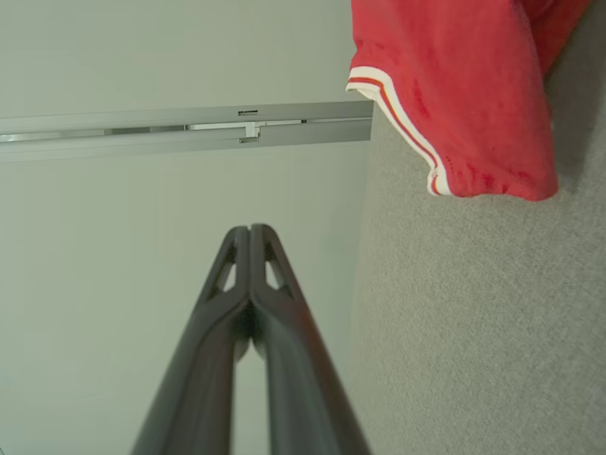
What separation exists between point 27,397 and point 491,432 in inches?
33.50

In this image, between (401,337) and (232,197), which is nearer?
(401,337)

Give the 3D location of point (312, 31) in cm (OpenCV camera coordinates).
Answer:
(1.4, -26.2, 53.9)

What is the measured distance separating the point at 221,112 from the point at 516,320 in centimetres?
46.9

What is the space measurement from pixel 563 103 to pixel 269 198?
0.505m

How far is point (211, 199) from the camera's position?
61.6 cm

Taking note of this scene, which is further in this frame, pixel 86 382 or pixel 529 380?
pixel 86 382

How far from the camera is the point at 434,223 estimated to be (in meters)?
0.236

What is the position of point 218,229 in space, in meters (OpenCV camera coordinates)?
(-0.134, 0.003, 0.644)

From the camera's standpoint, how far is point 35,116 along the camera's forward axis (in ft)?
1.647

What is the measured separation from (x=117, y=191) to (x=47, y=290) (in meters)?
0.225

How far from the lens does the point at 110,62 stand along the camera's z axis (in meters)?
0.493

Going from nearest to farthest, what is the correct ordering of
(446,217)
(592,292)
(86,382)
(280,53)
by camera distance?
(592,292) < (446,217) < (280,53) < (86,382)

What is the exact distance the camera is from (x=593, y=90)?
139 millimetres

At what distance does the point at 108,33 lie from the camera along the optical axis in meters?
0.478

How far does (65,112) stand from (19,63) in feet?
0.268

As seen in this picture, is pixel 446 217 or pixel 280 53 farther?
pixel 280 53

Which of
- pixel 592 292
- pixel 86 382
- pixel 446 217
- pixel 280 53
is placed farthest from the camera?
pixel 86 382

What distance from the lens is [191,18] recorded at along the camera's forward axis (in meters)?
0.495

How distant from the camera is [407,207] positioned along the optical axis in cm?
26.7

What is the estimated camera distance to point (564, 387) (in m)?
0.162

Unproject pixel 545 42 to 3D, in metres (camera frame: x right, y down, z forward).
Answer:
(0.085, -0.065, 0.153)

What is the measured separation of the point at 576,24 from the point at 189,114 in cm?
48.4
